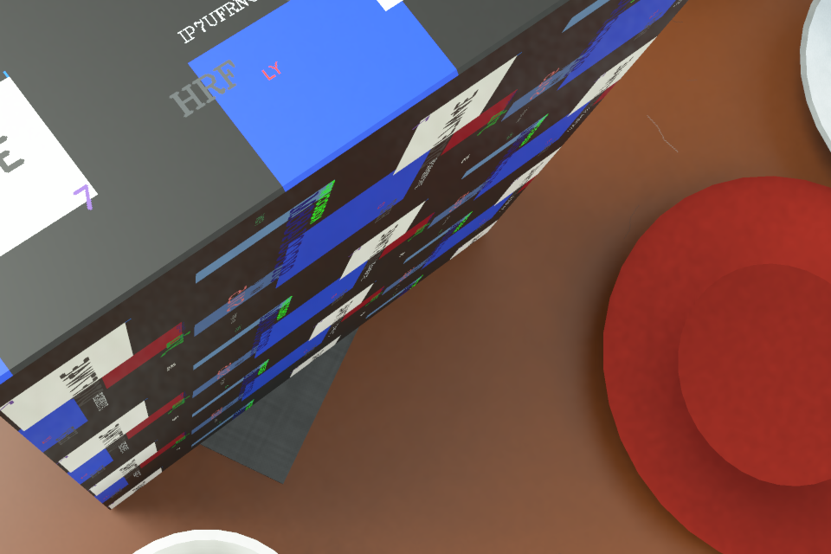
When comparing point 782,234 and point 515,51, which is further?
point 782,234

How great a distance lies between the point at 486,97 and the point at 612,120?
1.013ft

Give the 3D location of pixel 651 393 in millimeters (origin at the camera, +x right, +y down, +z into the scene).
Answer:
(99, 49, 478)

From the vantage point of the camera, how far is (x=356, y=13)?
188 millimetres

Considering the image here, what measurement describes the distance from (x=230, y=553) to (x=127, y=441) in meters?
0.07

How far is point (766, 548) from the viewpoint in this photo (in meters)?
0.47

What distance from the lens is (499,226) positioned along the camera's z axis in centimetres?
49.6

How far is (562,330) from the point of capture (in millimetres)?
489

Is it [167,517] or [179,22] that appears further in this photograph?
[167,517]

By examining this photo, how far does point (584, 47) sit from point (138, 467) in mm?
209

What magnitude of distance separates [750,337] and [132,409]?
319 millimetres

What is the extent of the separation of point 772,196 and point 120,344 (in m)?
0.38

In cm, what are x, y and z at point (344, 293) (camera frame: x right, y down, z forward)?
(-2.1, 0.5, 34.1)

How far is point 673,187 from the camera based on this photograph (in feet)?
1.70

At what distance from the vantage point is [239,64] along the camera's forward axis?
182 millimetres

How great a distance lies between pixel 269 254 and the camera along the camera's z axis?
21.3 cm

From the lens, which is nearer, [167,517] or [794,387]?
[167,517]

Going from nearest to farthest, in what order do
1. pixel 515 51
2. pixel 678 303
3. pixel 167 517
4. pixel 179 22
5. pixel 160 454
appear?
1. pixel 179 22
2. pixel 515 51
3. pixel 160 454
4. pixel 167 517
5. pixel 678 303

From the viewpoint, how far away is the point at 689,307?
1.635 ft

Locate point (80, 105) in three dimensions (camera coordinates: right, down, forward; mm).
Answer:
(-52, -26, 175)

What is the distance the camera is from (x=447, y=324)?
1.576 ft

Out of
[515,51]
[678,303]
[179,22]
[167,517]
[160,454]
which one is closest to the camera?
[179,22]

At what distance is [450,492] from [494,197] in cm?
13.6
